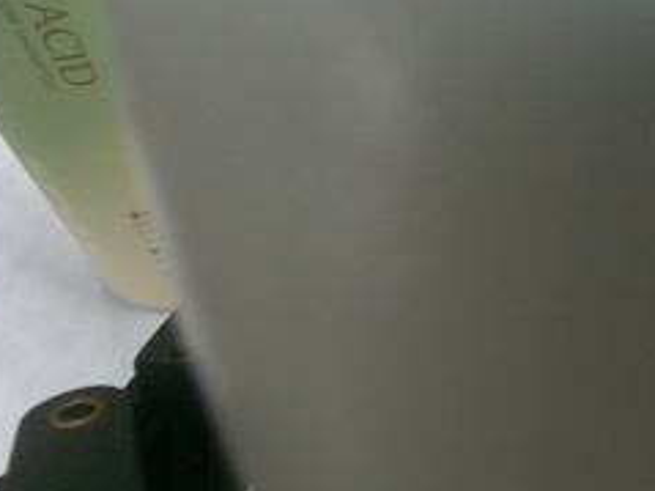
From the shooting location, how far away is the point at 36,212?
0.295 m

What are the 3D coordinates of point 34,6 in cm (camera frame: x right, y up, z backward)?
(-6.6, 5.5, -14.7)

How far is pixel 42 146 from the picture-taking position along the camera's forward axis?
0.182 meters

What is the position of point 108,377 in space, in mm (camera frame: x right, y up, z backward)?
(-81, -50, -235)

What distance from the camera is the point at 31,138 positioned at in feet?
0.594

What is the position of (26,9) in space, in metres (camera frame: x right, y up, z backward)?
(-0.068, 0.054, -0.147)

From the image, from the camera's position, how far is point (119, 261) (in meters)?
0.224

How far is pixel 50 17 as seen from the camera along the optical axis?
0.488 ft

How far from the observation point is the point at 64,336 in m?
0.250

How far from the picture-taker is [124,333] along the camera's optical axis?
24.7 cm

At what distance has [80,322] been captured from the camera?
0.831ft

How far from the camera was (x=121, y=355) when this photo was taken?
24.1 cm
